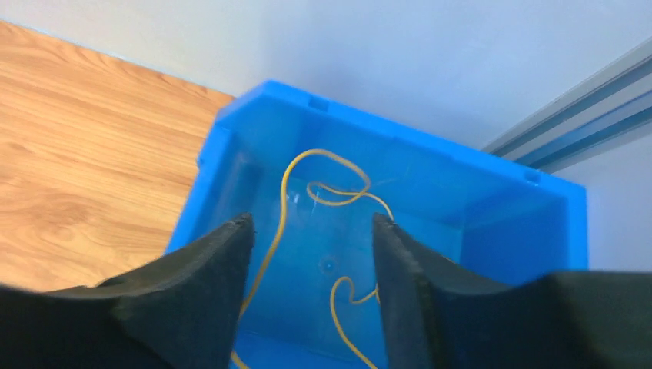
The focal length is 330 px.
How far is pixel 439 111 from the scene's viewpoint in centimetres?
24.7

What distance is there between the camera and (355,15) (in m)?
0.189

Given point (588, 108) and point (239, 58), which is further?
point (239, 58)

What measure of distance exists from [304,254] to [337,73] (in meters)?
0.142

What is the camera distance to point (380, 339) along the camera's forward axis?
255mm

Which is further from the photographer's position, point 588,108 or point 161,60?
point 161,60

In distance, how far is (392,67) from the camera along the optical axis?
218 millimetres

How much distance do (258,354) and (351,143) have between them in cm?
15.7

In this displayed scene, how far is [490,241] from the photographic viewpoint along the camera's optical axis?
0.252 m

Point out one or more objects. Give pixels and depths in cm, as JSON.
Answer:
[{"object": "glossy blue bin", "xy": [491, 199], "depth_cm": 22.3}]

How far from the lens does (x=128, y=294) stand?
5.9 centimetres

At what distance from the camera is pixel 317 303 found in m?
0.256

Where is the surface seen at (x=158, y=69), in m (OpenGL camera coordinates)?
(-0.146, 0.101, -0.292)

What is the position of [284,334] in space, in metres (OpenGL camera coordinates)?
(-0.029, -0.113, -0.245)

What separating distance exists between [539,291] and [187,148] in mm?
279

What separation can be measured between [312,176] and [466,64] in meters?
0.135

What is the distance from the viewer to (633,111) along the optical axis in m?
0.170

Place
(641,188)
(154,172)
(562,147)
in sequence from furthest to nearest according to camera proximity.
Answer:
(154,172)
(562,147)
(641,188)
